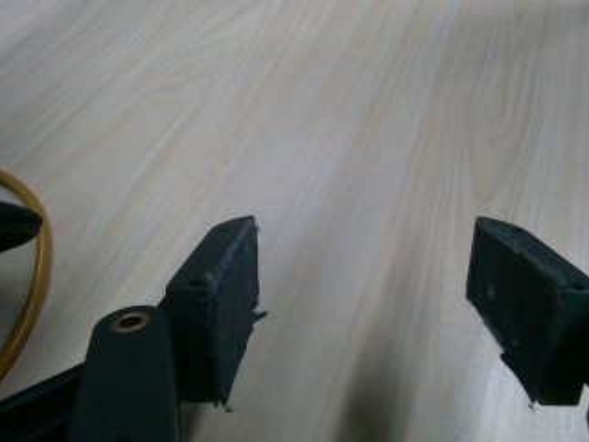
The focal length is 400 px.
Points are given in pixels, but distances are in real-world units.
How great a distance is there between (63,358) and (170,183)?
8.4 centimetres

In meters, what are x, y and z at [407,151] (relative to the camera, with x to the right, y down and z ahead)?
(0.055, -0.034, 0.191)

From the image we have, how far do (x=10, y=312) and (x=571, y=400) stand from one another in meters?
0.189

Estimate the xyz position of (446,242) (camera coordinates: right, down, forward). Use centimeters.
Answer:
(6.3, 0.9, 16.2)

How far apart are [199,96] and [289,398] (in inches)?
6.59

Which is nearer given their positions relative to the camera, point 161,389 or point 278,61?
point 161,389

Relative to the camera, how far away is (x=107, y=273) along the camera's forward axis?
0.171 metres

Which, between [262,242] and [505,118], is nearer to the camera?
[262,242]

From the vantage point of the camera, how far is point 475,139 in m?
0.191

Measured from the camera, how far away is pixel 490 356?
0.135 meters

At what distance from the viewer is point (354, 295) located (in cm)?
15.4

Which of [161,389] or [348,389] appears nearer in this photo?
[161,389]

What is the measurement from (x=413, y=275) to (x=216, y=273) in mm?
99

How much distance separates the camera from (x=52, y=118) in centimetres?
22.9

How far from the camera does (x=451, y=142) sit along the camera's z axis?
7.54 inches

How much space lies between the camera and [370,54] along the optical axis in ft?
0.774

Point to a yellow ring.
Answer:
[26, 277]

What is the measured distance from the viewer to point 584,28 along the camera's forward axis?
0.761ft
